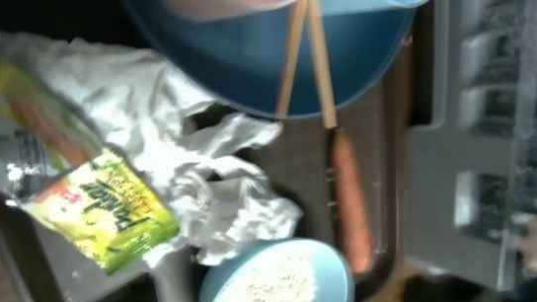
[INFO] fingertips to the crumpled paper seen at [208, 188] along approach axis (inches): 4.3
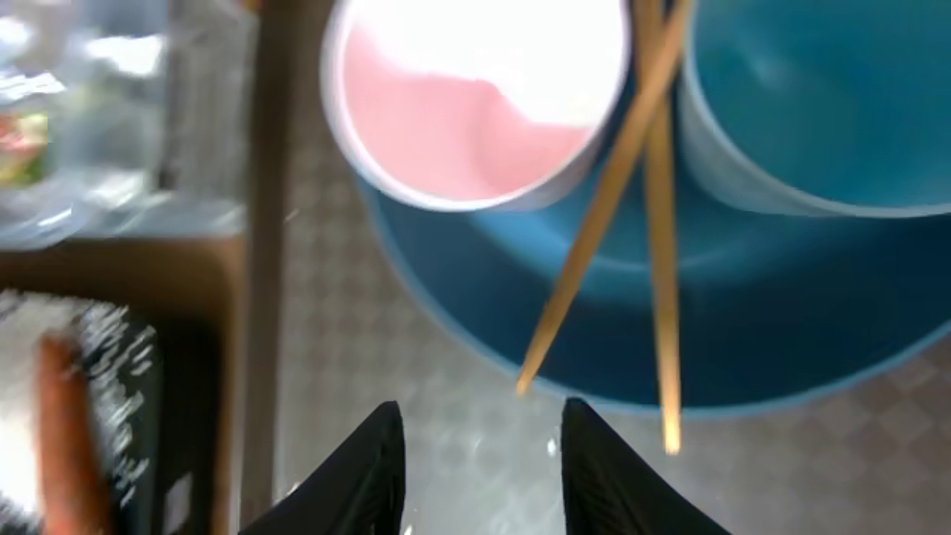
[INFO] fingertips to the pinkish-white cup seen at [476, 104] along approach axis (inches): 2.6
